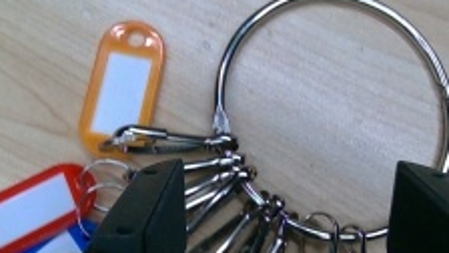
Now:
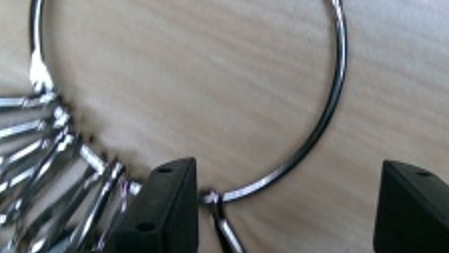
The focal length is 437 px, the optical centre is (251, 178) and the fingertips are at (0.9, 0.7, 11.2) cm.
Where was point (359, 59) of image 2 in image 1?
out of view
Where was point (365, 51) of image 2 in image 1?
out of view
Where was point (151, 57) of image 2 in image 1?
[302, 118]
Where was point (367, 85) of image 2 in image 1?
out of view
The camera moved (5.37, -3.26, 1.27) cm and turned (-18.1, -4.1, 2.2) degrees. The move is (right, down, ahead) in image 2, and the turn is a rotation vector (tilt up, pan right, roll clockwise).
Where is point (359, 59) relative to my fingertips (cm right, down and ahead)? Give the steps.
In image 1: out of view, so can't triangulate
Depth by eye ≈ 12.3 cm
Right of the camera = (x − centre x) × depth ÷ focal length = (359 − 251) × 12.3 ÷ 437 = 3.0 cm
Down from the camera = (y − centre y) × depth ÷ focal length = (59 − 178) × 12.3 ÷ 437 = -3.3 cm
From the fingertips = (right, down, depth) − fingertips = (3.0, -3.3, 12.3) − (0.9, 0.7, 11.2) = (2.1, -4.0, 1.1) cm
Is that point where the fingertips would close? no
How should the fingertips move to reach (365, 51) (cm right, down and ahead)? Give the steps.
In image 1: out of view, so can't triangulate
Depth by eye ≈ 12.3 cm
Right of the camera = (x − centre x) × depth ÷ focal length = (365 − 251) × 12.3 ÷ 437 = 3.2 cm
Down from the camera = (y − centre y) × depth ÷ focal length = (51 − 178) × 12.3 ÷ 437 = -3.6 cm
From the fingertips = (right, down, depth) − fingertips = (3.2, -3.6, 12.3) − (0.9, 0.7, 11.2) = (2.3, -4.3, 1.1) cm
Is that point where the fingertips would close? no
